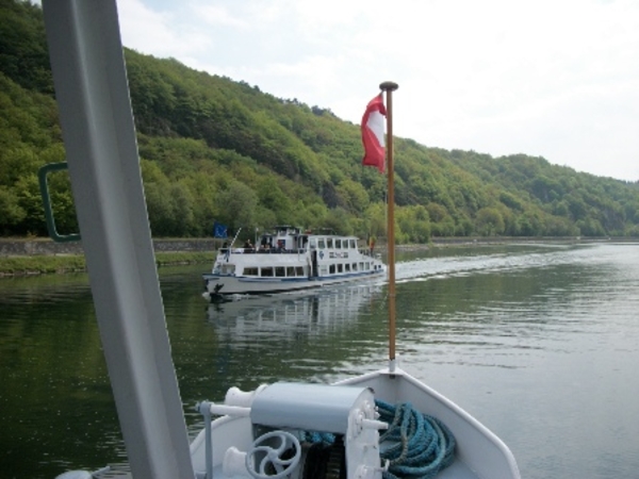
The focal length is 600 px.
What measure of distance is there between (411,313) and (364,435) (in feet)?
71.1

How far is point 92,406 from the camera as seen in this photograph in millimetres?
11758

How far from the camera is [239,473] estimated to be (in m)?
4.18

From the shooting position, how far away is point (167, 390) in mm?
1904

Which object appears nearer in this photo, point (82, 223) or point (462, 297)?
point (82, 223)

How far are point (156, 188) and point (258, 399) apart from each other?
6278 cm

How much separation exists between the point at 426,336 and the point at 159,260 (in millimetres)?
34491

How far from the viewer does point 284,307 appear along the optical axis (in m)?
27.2

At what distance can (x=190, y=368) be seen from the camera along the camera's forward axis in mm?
15188

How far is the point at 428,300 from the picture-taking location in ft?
98.1

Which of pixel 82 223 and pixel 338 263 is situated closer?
pixel 82 223

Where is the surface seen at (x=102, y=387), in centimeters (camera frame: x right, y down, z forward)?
(-477, 327, 1322)

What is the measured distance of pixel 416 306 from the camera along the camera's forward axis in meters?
28.0

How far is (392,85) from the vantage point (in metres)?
7.14

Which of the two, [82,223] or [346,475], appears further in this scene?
[346,475]

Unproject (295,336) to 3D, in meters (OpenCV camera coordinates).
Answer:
(-0.80, 3.27, 20.14)

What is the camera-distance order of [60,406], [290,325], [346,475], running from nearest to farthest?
[346,475], [60,406], [290,325]

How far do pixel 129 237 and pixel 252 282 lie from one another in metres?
28.1

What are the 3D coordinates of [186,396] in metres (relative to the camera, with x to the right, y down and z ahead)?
(-2.79, 3.31, 12.66)

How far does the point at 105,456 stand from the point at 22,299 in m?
21.1

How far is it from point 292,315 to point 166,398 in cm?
2311

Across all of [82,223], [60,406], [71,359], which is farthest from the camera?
[71,359]

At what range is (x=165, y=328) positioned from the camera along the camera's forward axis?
75.2 inches
